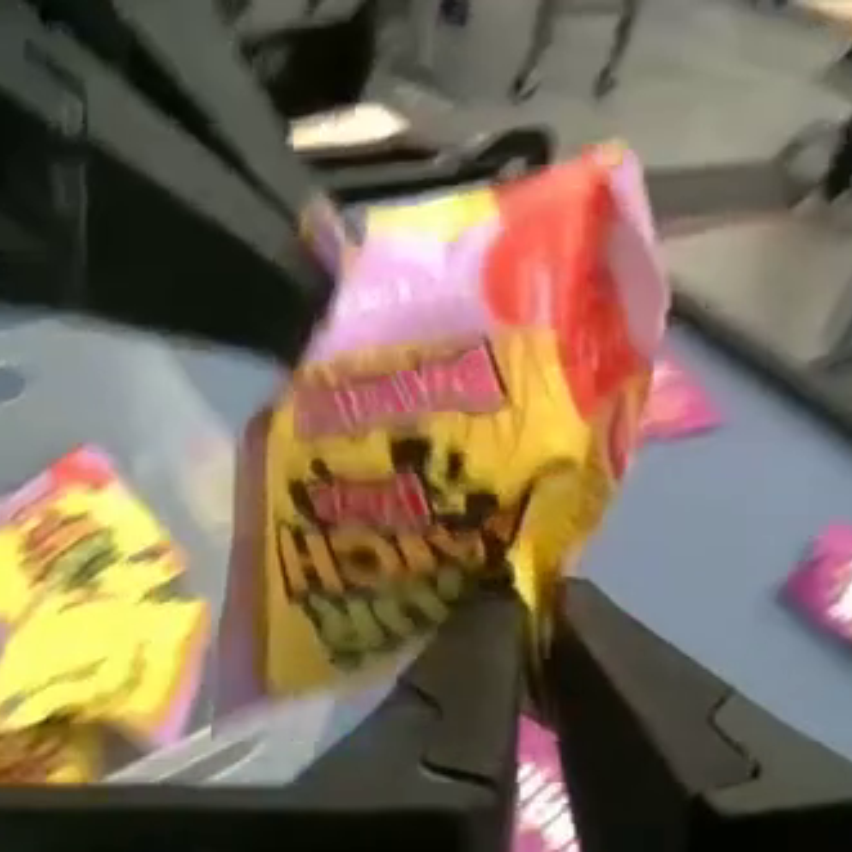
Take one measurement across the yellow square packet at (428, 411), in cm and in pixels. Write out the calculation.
True span ~ 4.1 cm
Opposite edges: (308, 354), (607, 497)
Apparent span = sqrt((607 - 308)**2 + (497 - 354)**2) = 331 px
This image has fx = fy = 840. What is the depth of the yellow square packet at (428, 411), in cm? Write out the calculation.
Distance from the camera = focal length * true span / apparent span = 840 * 4.1 / 331 = 10.4 cm
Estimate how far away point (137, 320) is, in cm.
10.9
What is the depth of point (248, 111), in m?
0.112
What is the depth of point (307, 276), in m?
0.099
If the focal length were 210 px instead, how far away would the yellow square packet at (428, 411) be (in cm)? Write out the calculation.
Distance from the camera = focal length * true span / apparent span = 210 * 4.1 / 331 = 2.6 cm
